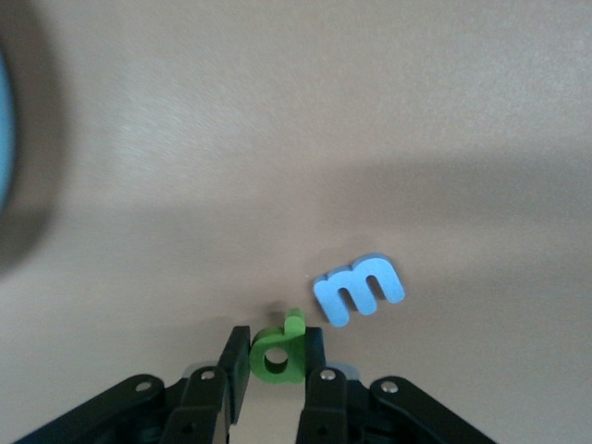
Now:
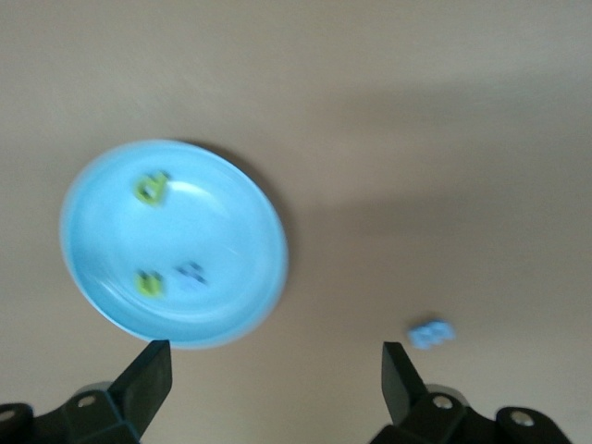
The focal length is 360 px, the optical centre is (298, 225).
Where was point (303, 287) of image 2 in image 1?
[85, 178]
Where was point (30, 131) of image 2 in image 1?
out of view
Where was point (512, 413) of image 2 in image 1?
on the gripper
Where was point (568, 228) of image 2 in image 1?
out of view
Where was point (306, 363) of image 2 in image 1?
[115, 358]
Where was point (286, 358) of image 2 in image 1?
[75, 343]
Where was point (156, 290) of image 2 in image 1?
out of view
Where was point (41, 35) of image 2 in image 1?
out of view
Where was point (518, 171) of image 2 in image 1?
out of view
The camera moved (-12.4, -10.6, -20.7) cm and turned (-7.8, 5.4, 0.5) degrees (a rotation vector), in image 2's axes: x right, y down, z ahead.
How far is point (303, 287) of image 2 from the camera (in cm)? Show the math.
Same point in image 1: (85, 178)
Lens distortion: small
Corrected for the turn = (85, 178) rotated by (7.8, -5.4, -0.5) degrees = (29, 124)
Disparity in x = 29 - 303 = -274 px
Pixels from centre = 29 - 298 = -269 px
Depth = (focal length * move right - pixels from centre * move ahead) / disparity = (360 * (-12.4) - (-269) * (-20.7)) / (-274) = (-4464 - 5568.3) / (-274) = -10032.3 / (-274) = 36.6 cm
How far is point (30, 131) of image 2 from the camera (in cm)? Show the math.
Same point in image 1: out of view, so can't triangulate
Depth by eye ~ 31.5 cm
